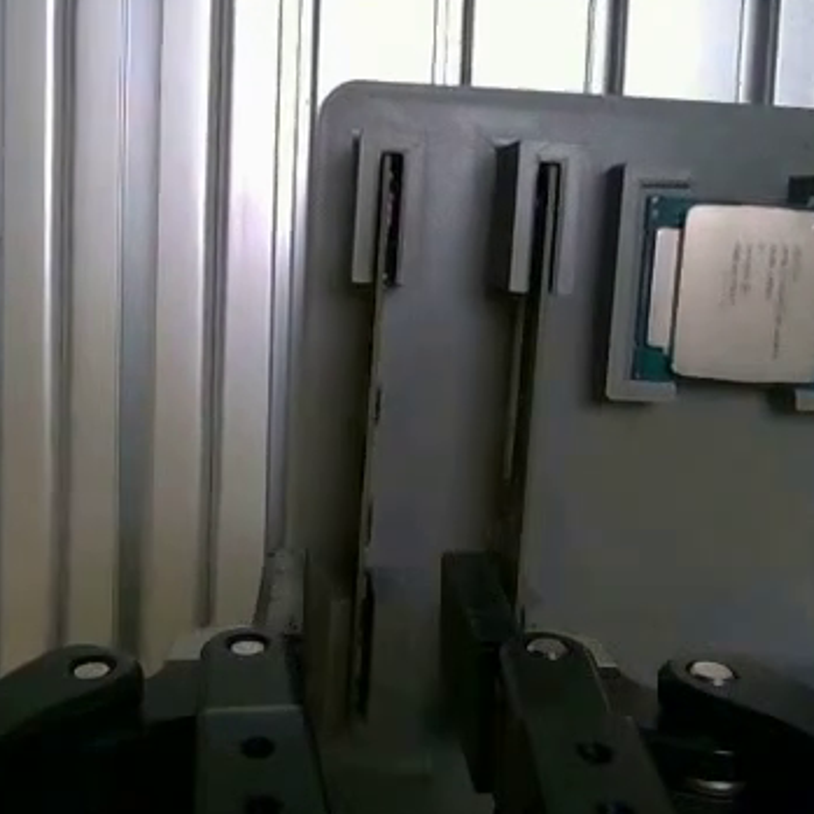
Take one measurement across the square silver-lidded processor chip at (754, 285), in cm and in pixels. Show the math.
True span ≈ 4.2 cm
Opposite edges: (745, 382), (762, 206)
Apparent span = √((762 − 745)² + (382 − 206)²) = 177 px
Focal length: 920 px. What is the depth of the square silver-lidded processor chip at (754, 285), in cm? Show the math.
Depth = focal length × true span / apparent span = 920 × 4.2 / 177 = 21.8 cm
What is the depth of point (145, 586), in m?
0.24
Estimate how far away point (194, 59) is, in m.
0.24
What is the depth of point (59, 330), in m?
0.24
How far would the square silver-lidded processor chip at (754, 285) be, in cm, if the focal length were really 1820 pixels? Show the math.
Depth = focal length × true span / apparent span = 1820 × 4.2 / 177 = 43.2 cm
